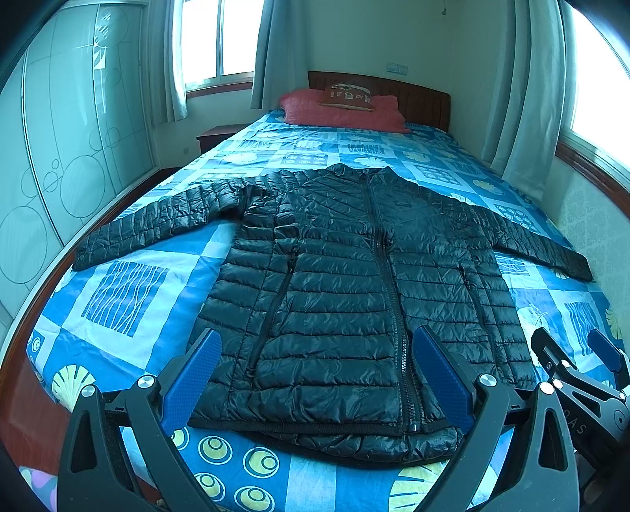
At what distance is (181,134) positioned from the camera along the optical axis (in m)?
1.801

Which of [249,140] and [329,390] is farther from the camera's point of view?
[249,140]

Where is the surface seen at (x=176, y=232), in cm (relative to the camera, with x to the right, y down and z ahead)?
(-28.4, -6.2, 42.3)

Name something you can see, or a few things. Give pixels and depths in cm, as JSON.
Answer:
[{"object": "blue patterned bedspread", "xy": [126, 292], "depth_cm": 31.2}, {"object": "black quilted puffer jacket", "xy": [354, 299], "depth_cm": 31.5}]

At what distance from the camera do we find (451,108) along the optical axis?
142.0cm

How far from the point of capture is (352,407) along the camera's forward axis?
19.7cm

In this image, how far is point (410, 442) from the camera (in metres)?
0.168

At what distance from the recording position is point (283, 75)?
4.569ft

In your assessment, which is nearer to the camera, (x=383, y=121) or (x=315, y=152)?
(x=315, y=152)

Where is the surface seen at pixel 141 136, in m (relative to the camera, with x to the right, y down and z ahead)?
(-1.762, -1.272, 1.677)

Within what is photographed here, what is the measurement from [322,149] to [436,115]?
130.9 centimetres

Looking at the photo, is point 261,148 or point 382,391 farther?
point 261,148

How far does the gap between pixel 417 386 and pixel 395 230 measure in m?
0.310

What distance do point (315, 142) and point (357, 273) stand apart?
2.697 feet

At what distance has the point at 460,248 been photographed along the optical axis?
0.429m

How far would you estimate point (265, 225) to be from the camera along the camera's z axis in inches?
16.96

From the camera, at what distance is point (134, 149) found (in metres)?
1.637

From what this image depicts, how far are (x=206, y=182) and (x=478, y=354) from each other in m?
0.742
